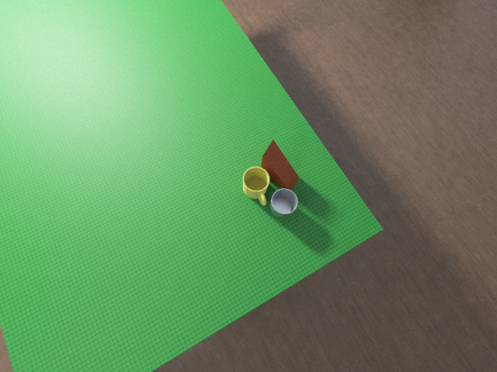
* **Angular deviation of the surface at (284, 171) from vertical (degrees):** 39
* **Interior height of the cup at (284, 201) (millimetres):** 69
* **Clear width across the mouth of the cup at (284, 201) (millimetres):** 66
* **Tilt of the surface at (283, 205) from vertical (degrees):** 90
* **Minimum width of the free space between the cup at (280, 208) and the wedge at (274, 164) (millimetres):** 26
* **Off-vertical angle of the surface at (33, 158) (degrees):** 90
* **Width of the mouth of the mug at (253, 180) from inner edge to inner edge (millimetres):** 68
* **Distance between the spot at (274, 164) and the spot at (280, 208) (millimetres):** 132
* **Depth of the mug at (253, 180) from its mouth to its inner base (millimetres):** 66
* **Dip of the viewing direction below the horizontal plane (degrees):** 71
